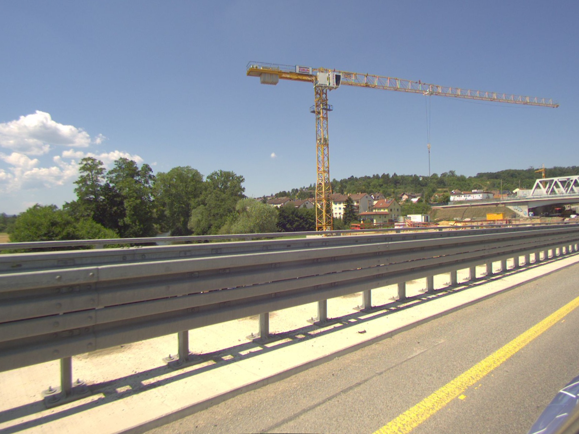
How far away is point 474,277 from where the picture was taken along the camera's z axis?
8093mm

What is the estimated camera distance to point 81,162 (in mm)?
62861

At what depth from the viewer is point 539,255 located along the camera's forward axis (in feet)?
41.5

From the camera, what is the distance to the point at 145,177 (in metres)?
69.8

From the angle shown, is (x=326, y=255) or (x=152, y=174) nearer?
(x=326, y=255)

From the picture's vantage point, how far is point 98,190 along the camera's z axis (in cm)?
6614

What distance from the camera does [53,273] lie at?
92.3 feet

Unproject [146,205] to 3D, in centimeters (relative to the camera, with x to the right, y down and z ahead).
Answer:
(-2629, -201, 6524)

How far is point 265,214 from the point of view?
256 ft

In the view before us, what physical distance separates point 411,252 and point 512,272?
4.94m

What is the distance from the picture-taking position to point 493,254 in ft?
27.3

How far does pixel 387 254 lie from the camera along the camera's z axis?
540 cm

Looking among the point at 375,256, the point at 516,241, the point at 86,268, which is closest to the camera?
the point at 375,256

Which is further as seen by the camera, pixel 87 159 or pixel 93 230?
pixel 87 159

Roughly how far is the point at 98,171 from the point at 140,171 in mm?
9667

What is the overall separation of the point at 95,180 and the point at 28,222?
35226 millimetres

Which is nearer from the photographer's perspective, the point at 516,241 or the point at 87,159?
the point at 516,241

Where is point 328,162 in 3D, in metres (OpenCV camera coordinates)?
(6.71, -9.03, 62.23)

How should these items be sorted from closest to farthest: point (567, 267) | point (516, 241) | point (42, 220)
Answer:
point (516, 241)
point (567, 267)
point (42, 220)

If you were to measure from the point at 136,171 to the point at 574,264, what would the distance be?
2672 inches

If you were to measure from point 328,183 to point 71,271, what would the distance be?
138 ft

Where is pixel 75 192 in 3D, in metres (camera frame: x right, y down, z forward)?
(-37.44, -4.13, 62.11)

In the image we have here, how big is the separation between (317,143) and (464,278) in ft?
184
